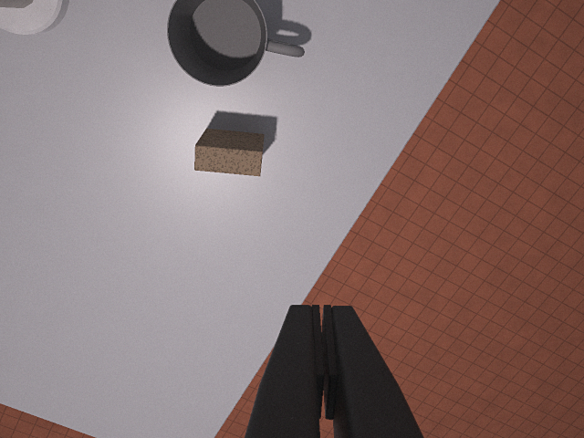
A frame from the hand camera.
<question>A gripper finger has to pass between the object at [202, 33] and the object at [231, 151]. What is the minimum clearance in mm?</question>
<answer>Approximately 57 mm.</answer>
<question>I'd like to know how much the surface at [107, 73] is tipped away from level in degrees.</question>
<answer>Approximately 0°.</answer>
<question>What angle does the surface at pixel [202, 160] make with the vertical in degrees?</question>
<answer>Approximately 90°.</answer>
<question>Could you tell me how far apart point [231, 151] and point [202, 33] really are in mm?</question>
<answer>Approximately 137 mm.</answer>
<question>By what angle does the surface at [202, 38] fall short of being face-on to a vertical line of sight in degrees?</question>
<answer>Approximately 0°.</answer>
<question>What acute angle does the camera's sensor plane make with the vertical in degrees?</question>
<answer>Approximately 68°.</answer>
